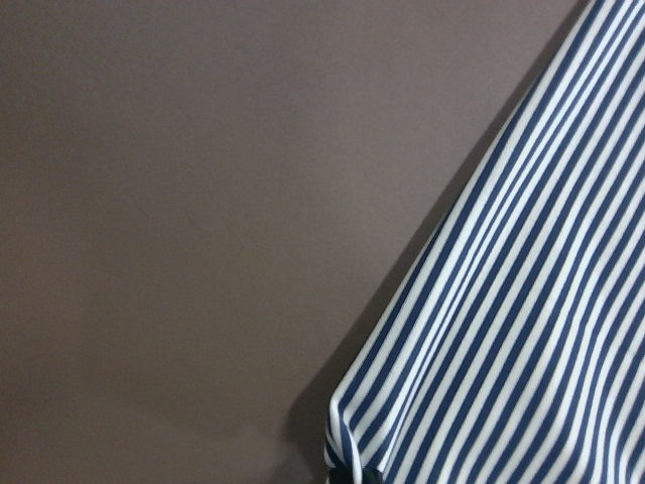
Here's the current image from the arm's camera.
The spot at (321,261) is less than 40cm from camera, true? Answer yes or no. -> Yes.
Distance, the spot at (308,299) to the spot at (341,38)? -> Looks like 9.8cm.
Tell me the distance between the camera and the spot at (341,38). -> Roughly 17.6cm.
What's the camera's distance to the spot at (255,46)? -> 17.5cm or so.
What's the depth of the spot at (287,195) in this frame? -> Its depth is about 17.2cm.
